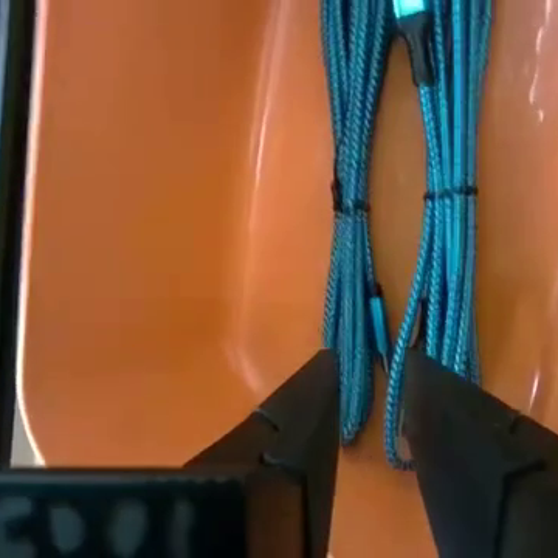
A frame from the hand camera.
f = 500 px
The gap from the gripper tips to the orange bin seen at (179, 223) is around 95 mm.
